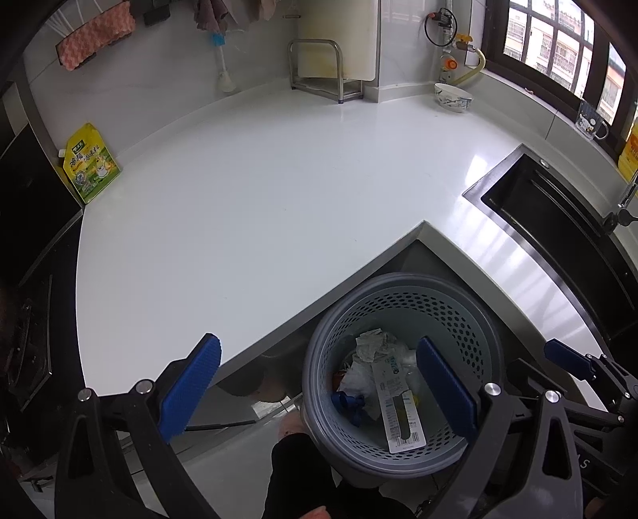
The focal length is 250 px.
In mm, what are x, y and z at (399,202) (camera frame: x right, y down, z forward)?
(103, -85, 297)

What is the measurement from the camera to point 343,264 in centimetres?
25.1

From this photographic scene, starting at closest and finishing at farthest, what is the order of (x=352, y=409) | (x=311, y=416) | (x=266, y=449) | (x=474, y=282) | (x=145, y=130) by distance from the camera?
1. (x=311, y=416)
2. (x=474, y=282)
3. (x=352, y=409)
4. (x=145, y=130)
5. (x=266, y=449)

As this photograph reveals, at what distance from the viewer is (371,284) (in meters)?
0.302

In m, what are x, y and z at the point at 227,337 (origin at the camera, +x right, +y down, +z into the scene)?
(-0.087, 0.066, 0.214)

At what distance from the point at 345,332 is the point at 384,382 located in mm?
121

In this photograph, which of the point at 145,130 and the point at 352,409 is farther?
the point at 145,130

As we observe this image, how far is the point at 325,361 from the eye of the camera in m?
0.334

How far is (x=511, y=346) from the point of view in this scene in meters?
0.245

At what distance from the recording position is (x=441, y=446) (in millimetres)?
226

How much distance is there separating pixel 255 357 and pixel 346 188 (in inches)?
9.34

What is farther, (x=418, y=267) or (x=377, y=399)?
(x=377, y=399)

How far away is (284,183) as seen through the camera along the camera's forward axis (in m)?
0.328

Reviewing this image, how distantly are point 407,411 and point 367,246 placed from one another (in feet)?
0.841

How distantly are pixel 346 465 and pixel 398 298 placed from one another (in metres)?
0.241

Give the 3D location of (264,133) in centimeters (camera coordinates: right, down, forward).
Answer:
(-10.8, -26.3, 42.0)

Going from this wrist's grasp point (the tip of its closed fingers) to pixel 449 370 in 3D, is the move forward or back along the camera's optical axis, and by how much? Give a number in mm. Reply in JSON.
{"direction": "back", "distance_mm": 53}

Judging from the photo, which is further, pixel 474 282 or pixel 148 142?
pixel 148 142

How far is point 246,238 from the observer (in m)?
0.277

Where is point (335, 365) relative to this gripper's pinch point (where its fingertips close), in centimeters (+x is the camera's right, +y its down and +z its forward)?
(2.8, 13.8, 28.1)

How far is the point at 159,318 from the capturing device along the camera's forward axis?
0.225 metres

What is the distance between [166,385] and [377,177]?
0.341 m

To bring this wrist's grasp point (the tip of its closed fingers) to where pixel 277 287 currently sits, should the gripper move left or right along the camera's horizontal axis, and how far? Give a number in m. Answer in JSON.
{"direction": "left", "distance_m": 0.042}

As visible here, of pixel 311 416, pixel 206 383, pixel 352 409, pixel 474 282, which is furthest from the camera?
pixel 352 409

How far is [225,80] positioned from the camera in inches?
18.01

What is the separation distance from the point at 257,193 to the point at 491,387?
0.329 m

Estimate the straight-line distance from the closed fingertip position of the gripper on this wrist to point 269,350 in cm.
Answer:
14.7
